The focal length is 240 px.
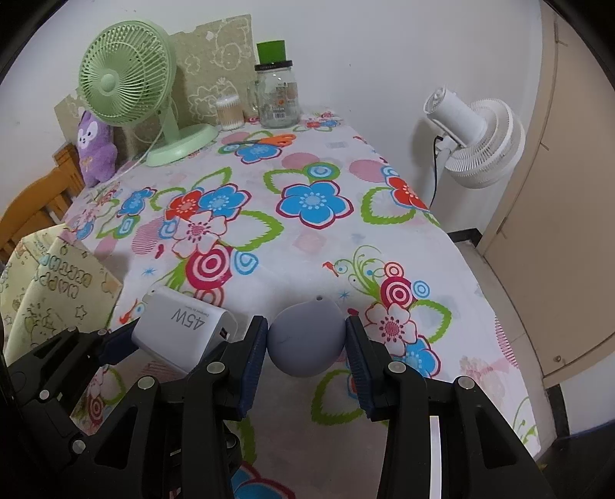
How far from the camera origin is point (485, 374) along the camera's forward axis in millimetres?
123

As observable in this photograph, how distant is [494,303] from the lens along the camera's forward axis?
88.9 cm

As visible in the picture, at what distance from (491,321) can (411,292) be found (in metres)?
0.08

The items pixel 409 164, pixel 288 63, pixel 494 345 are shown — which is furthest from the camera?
pixel 409 164

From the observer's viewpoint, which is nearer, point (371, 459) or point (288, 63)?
point (371, 459)

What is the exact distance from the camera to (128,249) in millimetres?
231

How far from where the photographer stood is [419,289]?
175 millimetres

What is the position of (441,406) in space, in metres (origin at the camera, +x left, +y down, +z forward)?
(-0.047, 0.050, 0.061)

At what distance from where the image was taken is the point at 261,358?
0.327 ft

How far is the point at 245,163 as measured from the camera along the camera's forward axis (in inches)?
12.66

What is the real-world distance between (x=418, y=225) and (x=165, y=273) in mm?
257

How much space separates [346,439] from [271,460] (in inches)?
1.91

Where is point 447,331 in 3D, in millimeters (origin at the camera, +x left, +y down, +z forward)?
(-107, 51, 150)

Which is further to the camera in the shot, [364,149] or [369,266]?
[364,149]

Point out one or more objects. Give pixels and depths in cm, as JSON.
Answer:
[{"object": "white floor fan", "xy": [477, 142], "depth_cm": 41.3}]

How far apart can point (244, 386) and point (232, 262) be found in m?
0.15

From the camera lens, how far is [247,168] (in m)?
0.31

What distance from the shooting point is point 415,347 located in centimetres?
14.6
